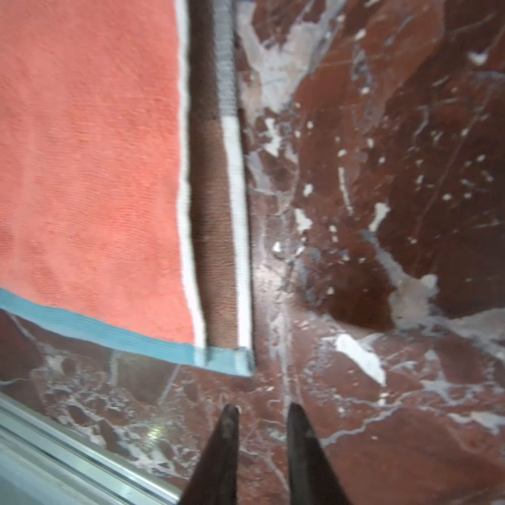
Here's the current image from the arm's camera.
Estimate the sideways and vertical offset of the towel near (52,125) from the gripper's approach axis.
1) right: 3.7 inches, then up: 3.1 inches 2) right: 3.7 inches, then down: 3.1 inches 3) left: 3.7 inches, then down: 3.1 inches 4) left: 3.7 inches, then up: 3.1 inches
4) left: 3.7 inches, then up: 3.1 inches
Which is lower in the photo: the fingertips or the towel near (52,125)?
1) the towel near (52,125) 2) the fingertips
2) the fingertips
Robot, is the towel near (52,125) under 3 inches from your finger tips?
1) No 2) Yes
1) No
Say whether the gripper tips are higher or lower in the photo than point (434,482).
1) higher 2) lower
1) higher
